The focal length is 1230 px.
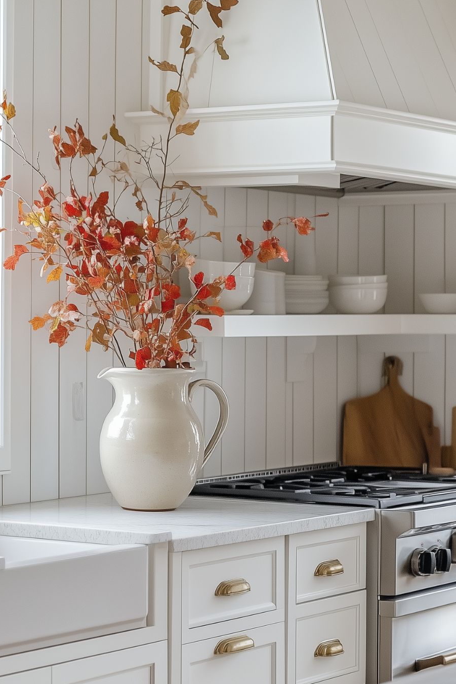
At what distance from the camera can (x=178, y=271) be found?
11.7 ft

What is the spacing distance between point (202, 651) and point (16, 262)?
3.37 ft

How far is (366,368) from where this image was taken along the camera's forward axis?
172 inches

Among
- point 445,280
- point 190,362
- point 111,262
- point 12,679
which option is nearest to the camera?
point 12,679

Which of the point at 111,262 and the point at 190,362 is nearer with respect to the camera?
the point at 111,262

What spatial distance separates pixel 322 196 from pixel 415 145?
29.0 inches

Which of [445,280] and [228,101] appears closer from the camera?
[228,101]

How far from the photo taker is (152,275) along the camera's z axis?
298cm

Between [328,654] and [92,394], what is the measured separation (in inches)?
37.5

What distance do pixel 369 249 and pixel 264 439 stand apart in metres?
0.85

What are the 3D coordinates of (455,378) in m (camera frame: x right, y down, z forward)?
(0.78, 0.13, 4.26)

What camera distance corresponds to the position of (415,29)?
370 cm

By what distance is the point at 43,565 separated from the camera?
2344 millimetres

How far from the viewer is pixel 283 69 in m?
3.33

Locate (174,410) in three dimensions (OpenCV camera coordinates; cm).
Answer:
(-13, 16, 297)

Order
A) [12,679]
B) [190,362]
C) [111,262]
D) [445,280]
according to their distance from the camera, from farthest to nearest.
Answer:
[445,280]
[190,362]
[111,262]
[12,679]

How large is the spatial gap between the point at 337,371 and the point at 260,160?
1.18 m

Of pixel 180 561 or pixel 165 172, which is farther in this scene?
pixel 165 172

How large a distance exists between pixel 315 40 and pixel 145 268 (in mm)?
826

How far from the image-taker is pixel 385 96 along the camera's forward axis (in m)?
3.45

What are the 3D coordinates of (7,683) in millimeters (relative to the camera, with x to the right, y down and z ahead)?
(-407, 630, 2266)

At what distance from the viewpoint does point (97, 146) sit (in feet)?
11.1

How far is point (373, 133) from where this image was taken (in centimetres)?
334
